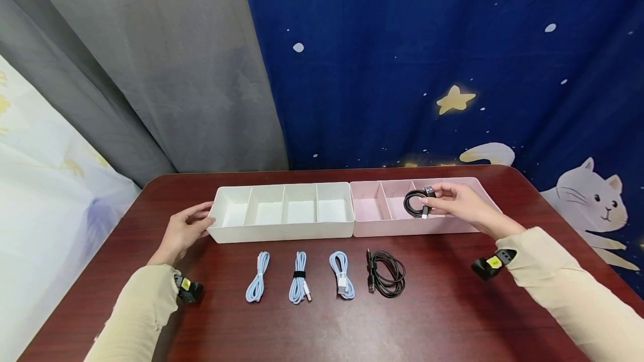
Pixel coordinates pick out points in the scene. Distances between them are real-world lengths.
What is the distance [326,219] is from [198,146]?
14.73 inches

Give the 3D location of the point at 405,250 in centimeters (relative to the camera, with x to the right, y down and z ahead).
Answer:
(15.4, 15.6, 47.2)

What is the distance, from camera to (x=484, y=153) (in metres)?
0.624

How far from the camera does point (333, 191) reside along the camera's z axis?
574 mm

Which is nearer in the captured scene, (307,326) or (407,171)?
(307,326)

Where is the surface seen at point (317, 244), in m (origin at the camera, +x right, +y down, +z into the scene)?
(-0.022, 0.146, 0.491)

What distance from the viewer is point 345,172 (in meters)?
0.661

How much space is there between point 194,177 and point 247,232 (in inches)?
12.11

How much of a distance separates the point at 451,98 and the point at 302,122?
0.324 meters

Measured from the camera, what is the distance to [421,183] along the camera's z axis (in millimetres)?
531

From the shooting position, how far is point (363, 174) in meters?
0.655

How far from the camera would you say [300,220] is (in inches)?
20.95

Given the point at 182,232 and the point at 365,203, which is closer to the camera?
the point at 182,232

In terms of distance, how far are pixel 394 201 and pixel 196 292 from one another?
43.3 centimetres

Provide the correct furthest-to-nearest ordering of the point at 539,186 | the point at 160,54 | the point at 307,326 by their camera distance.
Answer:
the point at 539,186 → the point at 160,54 → the point at 307,326

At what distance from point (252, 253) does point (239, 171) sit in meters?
0.287

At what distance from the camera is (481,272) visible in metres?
0.348

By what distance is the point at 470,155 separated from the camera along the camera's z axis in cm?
62.7

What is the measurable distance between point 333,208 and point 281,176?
0.186 m

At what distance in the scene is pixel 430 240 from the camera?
1.626 ft

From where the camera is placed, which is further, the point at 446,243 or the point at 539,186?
the point at 539,186

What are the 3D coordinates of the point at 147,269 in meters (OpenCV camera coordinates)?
(-0.256, 0.140, 0.337)

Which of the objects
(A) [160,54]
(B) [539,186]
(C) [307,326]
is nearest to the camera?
(C) [307,326]
